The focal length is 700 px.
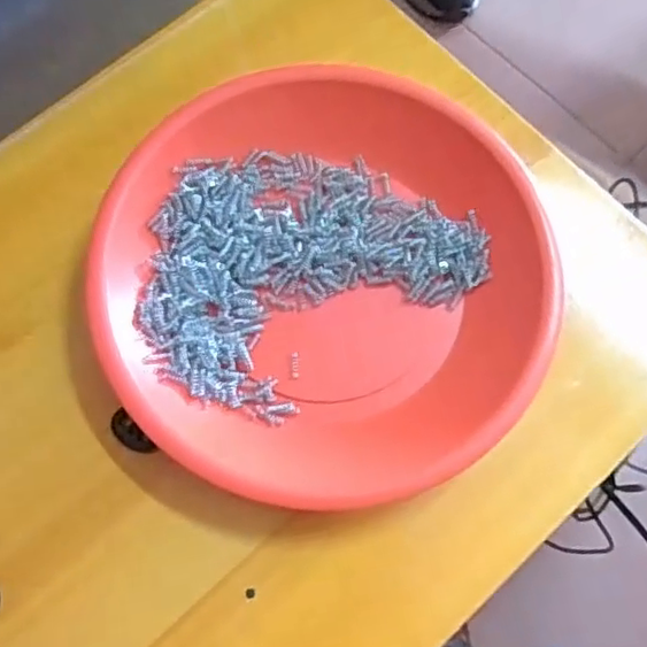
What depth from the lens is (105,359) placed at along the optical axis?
284mm

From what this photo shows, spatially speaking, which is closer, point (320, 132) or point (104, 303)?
point (104, 303)

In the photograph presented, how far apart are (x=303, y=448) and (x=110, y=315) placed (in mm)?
97

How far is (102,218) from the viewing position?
300mm

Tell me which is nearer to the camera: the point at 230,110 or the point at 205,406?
the point at 205,406

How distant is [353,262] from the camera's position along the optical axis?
317 mm

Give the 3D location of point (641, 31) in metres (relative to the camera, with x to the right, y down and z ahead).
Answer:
(0.433, -0.397, 0.950)

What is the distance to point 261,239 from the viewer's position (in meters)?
0.316

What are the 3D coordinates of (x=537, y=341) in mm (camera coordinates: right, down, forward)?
(87, 7, 288)

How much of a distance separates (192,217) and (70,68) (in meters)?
0.099

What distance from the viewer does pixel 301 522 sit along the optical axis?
288mm

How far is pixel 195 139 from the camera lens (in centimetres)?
31.8

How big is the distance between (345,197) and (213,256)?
68mm

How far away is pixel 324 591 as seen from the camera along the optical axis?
28.2cm

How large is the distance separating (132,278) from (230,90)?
3.79 inches

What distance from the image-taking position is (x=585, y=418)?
30.7 centimetres

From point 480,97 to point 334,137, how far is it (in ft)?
0.264

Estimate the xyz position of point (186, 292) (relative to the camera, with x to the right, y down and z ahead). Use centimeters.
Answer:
(-6.0, -1.4, 30.5)

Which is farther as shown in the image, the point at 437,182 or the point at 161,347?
the point at 437,182

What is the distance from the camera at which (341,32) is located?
351 mm

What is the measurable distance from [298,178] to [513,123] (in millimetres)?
112
